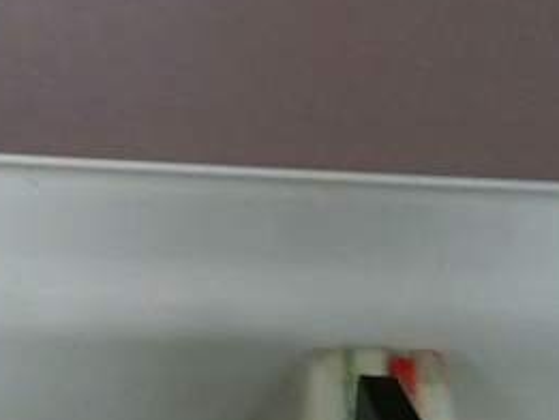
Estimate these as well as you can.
[request] How far into the scene is the point at (67,67), counting from the camera? Tell me briefly.
[reply] About 29.3 cm from the camera.
[request] How much distance separates the camera from the point at (146,341)? Tell me briefly.
[reply] 31.1 cm, roughly.
[request] How much distance separates the camera from the point at (125,63)? Tell me briefly.
[reply] Around 29.6 cm.
[request] Camera distance of the point at (437,181)? Tell me briefly.
[reply] It's about 31.6 cm away.
[request] Depth reading at the point at (480,204)? Tell me briefly.
[reply] 32.3 cm from the camera.
[request] Camera-to-point at (144,142) range? Tell me briefly.
[reply] The point at (144,142) sits about 30.2 cm away.
[request] I want to know how far the point at (114,331) is from the camera. Tell me briefly.
[reply] Around 30.9 cm.
[request] Give an estimate of the distance between the point at (67,67) and the point at (125,63). Tell me briefly.
[reply] roughly 2.1 cm
